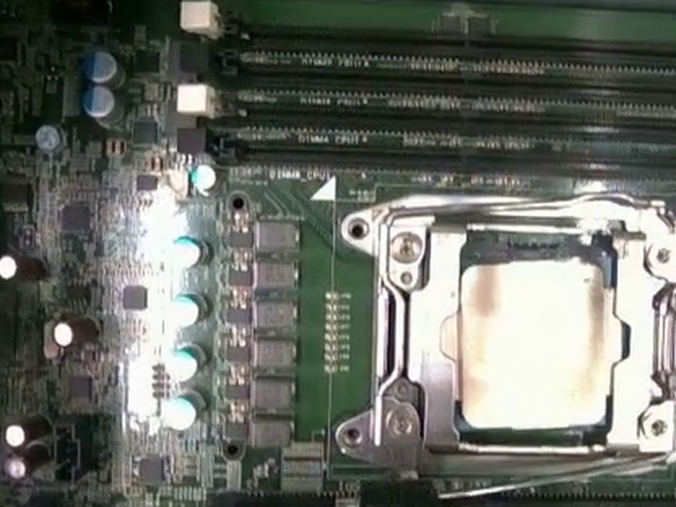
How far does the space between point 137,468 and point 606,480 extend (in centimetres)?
13.0

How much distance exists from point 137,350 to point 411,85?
0.10 metres

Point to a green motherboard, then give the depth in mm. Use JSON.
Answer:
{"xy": [36, 93], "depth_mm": 175}

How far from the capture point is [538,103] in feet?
0.58

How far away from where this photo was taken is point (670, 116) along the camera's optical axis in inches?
6.91

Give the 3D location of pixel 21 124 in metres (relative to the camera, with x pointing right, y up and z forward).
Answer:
(-0.085, 0.035, 0.175)

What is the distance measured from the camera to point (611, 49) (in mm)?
175

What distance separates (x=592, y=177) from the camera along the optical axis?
0.577 feet

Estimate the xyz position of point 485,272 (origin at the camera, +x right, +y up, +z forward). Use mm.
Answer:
(39, -5, 168)

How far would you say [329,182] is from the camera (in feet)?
0.58

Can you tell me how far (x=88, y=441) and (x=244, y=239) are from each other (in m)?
0.07

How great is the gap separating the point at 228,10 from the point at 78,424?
118 millimetres

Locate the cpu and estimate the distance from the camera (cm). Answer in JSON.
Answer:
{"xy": [537, 343], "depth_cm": 16.8}

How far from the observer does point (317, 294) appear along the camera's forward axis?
176mm

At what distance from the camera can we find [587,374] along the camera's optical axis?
168 mm

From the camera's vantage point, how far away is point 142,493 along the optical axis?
17.5cm
